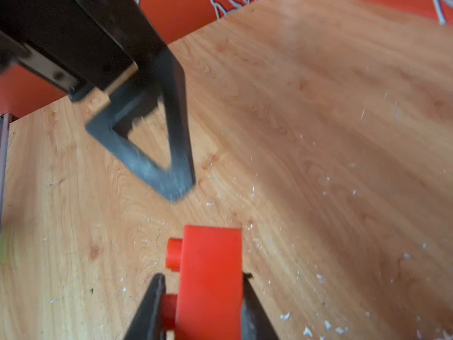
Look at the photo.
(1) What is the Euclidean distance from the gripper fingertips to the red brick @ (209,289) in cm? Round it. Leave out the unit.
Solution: 2
